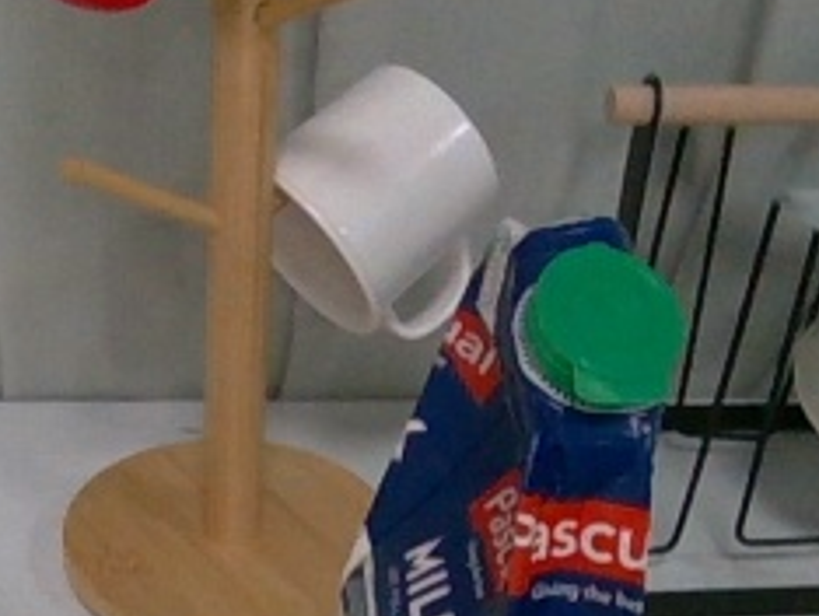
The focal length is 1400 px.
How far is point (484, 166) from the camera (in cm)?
47.8
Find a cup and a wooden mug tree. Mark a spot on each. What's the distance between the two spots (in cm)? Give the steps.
Cup: pixel (386, 176), depth ~ 46.3 cm
Wooden mug tree: pixel (208, 544), depth ~ 52.6 cm
Offset in the image plane ~ 14.1 cm
Depth offset = 52.6 - 46.3 = 6.3 cm
Distance = sqrt(offset in the image plane**2 + depth offset**2) = sqrt(14.1**2 + 6.3**2) = 15.4 cm
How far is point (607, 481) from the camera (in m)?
0.27
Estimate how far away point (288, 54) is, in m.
0.52
